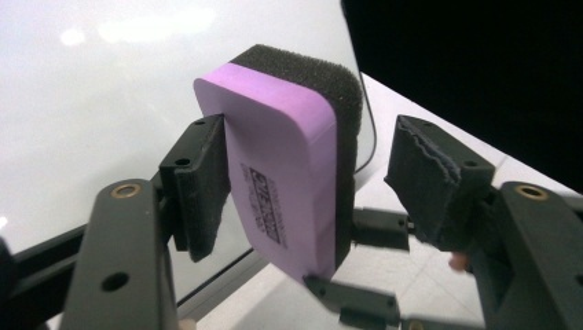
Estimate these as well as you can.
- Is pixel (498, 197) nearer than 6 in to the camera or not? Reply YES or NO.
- YES.
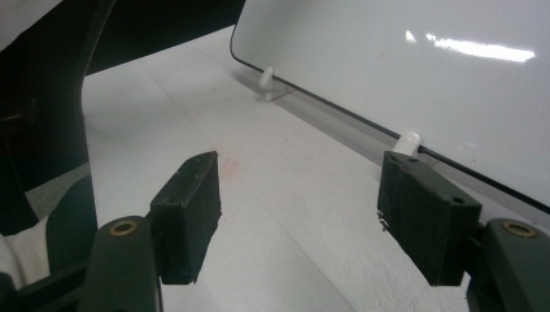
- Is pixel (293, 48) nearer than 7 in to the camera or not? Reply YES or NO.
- NO.
